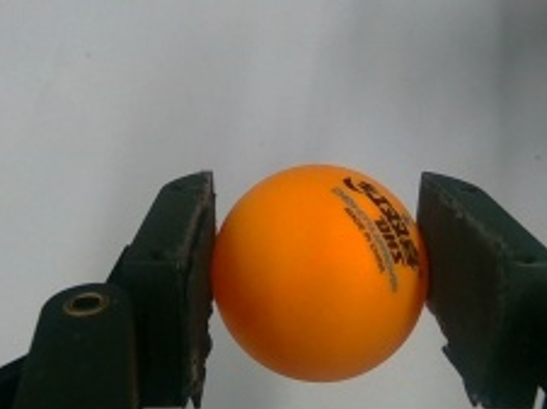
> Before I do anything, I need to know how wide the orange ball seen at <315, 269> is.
Around 3.4 cm.
